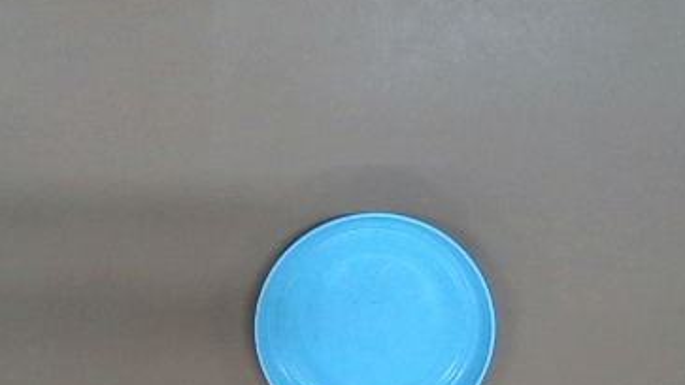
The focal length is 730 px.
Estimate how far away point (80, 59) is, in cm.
59.9
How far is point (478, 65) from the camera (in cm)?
59.0
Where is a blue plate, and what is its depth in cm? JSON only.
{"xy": [372, 321], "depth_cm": 61.9}
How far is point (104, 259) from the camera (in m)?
0.622
